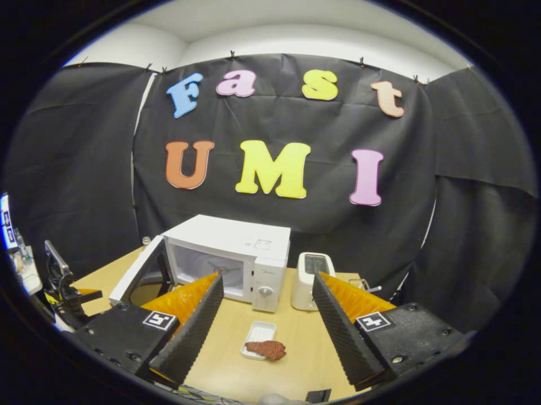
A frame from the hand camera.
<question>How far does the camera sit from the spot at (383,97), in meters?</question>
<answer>~0.690 m</answer>
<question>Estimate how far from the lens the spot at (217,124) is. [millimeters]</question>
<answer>~877 mm</answer>
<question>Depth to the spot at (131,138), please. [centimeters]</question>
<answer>~86.9 cm</answer>
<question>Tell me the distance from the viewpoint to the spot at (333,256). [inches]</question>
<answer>~34.2 in</answer>
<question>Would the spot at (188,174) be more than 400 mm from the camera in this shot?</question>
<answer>yep</answer>
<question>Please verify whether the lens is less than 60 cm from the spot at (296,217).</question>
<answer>nope</answer>
